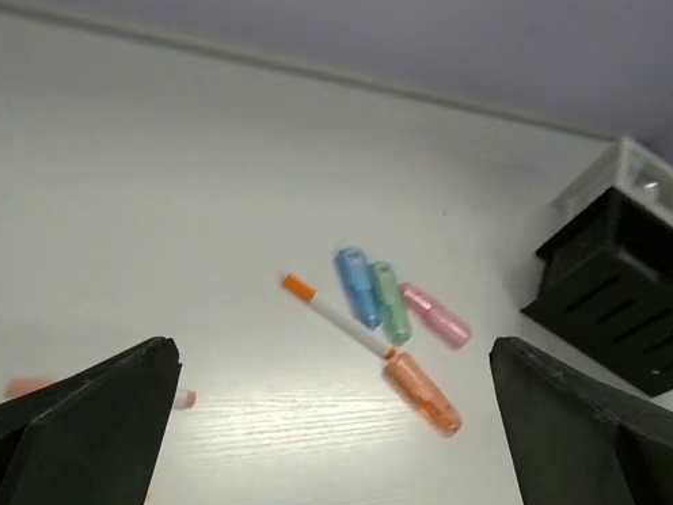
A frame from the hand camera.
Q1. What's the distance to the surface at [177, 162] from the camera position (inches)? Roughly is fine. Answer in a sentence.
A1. Relative to the camera, the surface at [177, 162] sits at a depth of 21 inches.

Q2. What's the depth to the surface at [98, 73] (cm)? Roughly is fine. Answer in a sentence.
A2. In this image, the depth of the surface at [98, 73] is roughly 55 centimeters.

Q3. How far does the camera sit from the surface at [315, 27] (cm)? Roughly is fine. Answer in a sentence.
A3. From the lens, the surface at [315, 27] is about 67 centimeters away.

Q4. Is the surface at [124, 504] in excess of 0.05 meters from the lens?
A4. Yes

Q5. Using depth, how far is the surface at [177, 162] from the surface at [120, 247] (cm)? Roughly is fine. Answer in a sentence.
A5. The distance separating the surface at [177, 162] and the surface at [120, 247] is roughly 11 centimeters.

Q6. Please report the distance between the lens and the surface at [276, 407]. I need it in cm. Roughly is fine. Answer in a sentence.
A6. Seen from the camera, the surface at [276, 407] lies at a depth of 42 centimeters.

